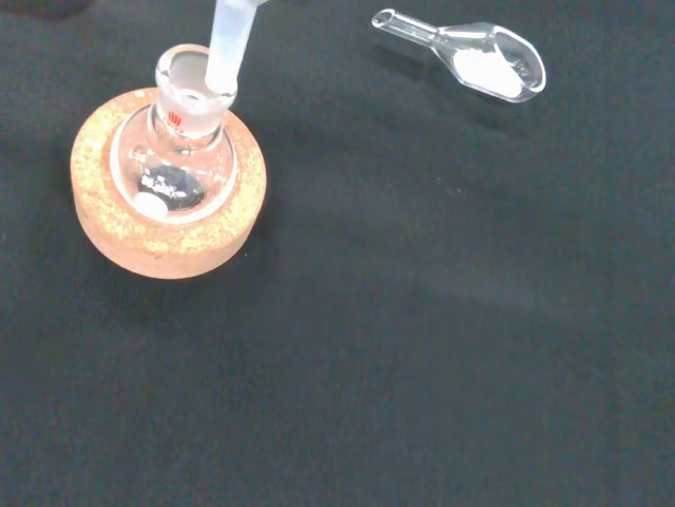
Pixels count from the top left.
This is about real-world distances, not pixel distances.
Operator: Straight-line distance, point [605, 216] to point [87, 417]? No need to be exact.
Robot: Close to 30 centimeters.
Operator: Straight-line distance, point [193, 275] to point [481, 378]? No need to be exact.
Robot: Close to 15 centimeters.
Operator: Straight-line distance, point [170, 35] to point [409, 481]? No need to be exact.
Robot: Close to 24 centimeters.
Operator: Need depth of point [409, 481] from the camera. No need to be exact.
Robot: The camera is 29 centimeters from point [409, 481].
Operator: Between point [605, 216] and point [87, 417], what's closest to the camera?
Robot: Point [87, 417] sits closer.
